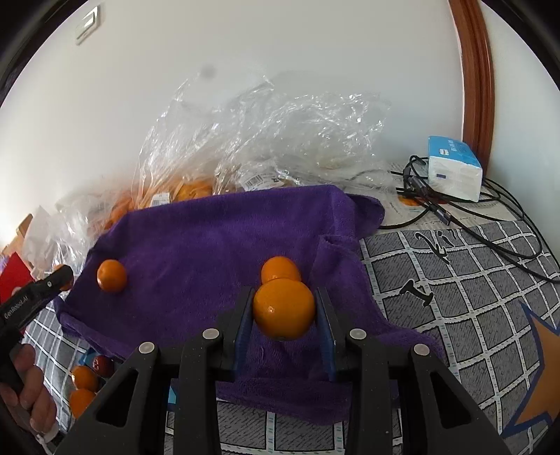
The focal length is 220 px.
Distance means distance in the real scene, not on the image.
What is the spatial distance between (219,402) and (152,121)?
452 mm

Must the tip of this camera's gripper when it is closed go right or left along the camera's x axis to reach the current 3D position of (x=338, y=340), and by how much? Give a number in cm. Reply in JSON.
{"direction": "right", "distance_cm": 1.9}

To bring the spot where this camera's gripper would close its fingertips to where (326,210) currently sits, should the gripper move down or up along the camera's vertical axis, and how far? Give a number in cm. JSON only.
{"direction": "up", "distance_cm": 6.6}

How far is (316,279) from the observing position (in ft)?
0.55

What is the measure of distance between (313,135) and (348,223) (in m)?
0.17

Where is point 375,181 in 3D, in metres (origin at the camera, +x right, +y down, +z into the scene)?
(0.127, -0.080, 0.275)

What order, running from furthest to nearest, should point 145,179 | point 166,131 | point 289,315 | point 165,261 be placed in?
point 145,179 → point 166,131 → point 165,261 → point 289,315

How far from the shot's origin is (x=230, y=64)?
26.8 centimetres

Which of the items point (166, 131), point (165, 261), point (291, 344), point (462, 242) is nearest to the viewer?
point (291, 344)

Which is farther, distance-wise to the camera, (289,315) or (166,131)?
(166,131)

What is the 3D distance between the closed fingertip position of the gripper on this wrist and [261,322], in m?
0.03

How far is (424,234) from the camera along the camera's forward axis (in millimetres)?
196

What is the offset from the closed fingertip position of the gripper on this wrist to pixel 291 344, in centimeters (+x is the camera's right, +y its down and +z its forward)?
(0.4, 3.8, 1.1)

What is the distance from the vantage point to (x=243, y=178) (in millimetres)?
282

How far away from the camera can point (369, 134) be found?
0.27 meters

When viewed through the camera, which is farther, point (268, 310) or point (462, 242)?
point (462, 242)

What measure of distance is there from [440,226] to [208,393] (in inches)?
10.32

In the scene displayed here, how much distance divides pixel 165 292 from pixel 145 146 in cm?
28.3

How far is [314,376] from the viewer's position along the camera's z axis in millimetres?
116

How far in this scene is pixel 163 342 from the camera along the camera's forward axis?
0.495ft

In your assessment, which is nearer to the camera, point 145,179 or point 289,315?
point 289,315

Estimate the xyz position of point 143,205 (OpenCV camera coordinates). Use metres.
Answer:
(-0.256, -0.061, 0.329)

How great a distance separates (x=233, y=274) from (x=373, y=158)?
25.6 centimetres

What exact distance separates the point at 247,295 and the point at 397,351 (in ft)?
0.24

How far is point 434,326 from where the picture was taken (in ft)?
0.39

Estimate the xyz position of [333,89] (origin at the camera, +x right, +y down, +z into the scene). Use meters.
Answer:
(0.083, -0.254, 0.297)

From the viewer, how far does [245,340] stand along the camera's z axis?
0.08 meters
